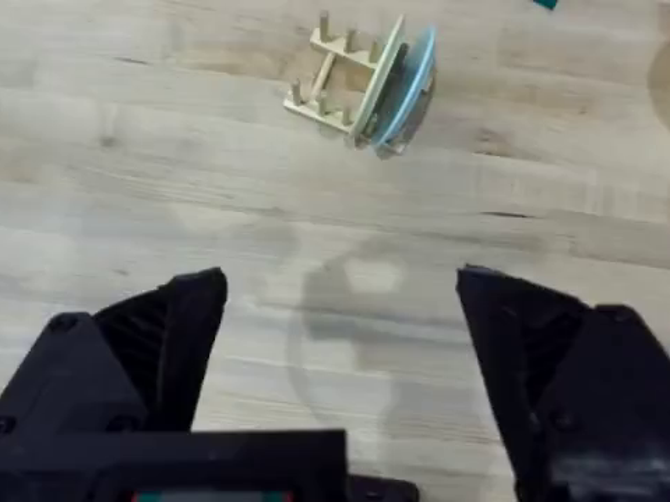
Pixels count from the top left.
Prompt: Give the depth of the surface at (46, 147) relative to the camera. (in inches) Round it.
Response: 20 inches

Prompt: between the surface at (432, 36) and the surface at (0, 162) which is further from camera
Response: the surface at (0, 162)

Prompt: Camera distance of the surface at (260, 416)? (in inches) Round it.
Response: 20 inches

Prompt: How much distance separates the camera from the surface at (367, 423)? (in inches) Round it.
Response: 20 inches

Prompt: How far apart, point to point, are the surface at (367, 423) and the surface at (432, 36)? (in inches) Round it.
Response: 14 inches

Prompt: Looking at this photo, what's the depth of the surface at (447, 25)? (in inches) Round it.
Response: 20 inches

